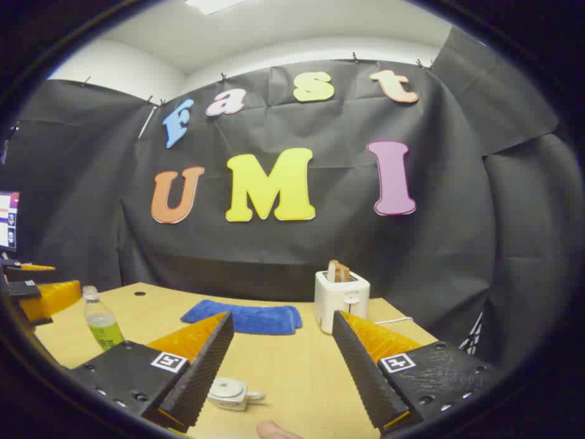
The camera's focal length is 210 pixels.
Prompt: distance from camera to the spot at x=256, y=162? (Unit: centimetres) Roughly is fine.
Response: I'd estimate 78 centimeters.

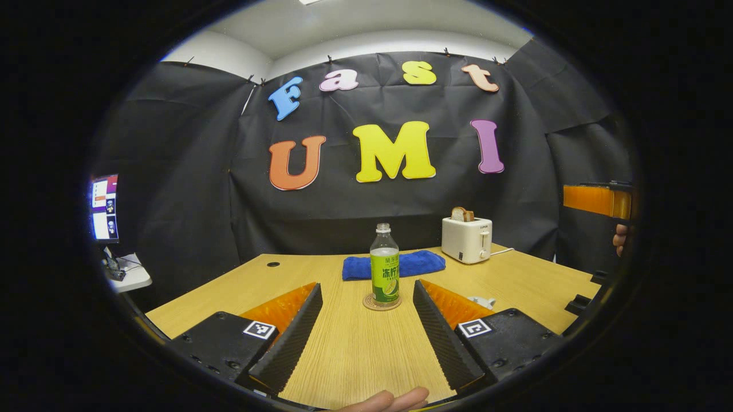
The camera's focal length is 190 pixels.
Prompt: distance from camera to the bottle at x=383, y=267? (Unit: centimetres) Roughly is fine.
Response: I'd estimate 33 centimeters.

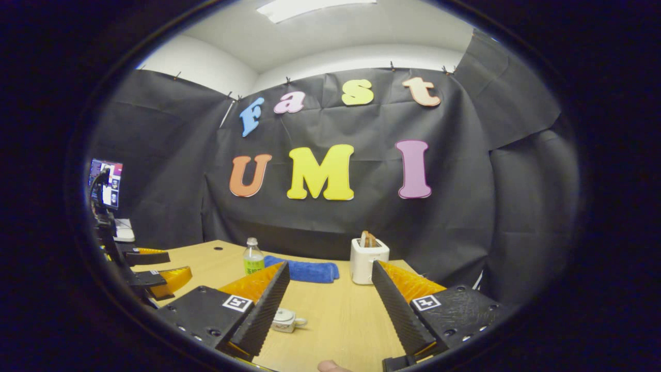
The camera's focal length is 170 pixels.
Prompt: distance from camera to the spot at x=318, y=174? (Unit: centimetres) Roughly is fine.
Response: I'd estimate 82 centimeters.

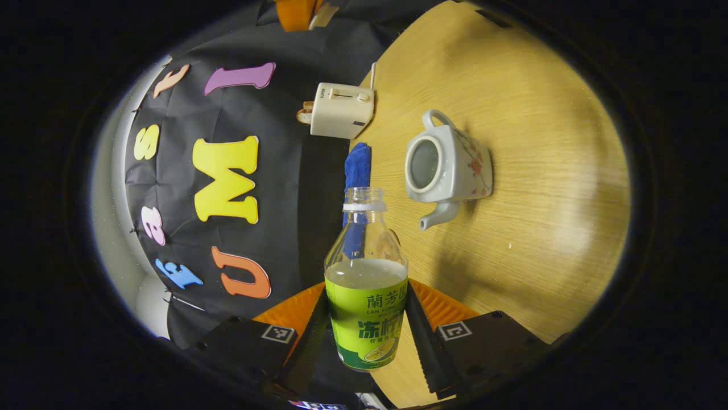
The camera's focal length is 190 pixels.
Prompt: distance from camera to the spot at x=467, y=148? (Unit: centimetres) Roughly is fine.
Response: I'd estimate 10 centimeters.

